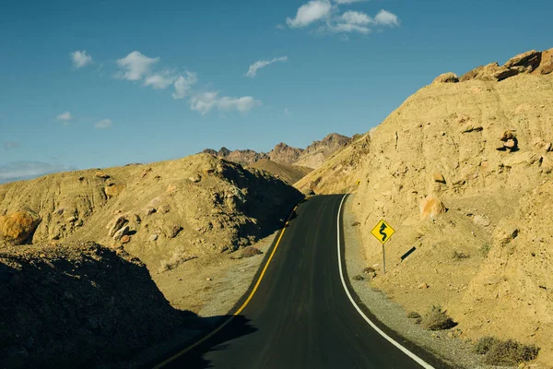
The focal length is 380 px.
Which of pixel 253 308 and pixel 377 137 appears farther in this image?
pixel 377 137

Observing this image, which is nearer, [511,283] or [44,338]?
[44,338]

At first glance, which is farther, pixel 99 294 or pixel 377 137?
pixel 377 137

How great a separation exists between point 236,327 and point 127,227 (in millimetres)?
28661

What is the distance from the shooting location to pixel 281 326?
54.9ft

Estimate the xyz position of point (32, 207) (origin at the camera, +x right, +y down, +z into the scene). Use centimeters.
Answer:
(-3398, 315, 5328)

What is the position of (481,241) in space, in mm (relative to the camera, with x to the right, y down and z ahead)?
(12668, 3501, 23609)

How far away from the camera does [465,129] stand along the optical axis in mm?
32594

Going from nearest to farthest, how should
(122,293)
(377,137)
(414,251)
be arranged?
(122,293) < (414,251) < (377,137)

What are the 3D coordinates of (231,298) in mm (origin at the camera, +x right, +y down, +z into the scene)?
(-2836, 7222, 24250)

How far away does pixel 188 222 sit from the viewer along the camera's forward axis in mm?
41844

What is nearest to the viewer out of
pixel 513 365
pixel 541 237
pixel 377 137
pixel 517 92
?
pixel 513 365

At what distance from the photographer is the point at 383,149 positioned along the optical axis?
3941 centimetres

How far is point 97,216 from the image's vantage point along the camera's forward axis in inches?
2005

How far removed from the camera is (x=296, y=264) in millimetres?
31625

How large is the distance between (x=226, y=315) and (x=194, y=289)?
891 cm

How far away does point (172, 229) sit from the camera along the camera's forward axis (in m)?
40.9

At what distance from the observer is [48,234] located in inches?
1950

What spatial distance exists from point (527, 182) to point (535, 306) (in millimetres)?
20636

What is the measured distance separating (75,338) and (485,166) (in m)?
29.8

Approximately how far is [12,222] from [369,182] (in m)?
45.9

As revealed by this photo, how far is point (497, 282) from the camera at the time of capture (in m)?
13.0

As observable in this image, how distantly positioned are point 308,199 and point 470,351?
50726 millimetres
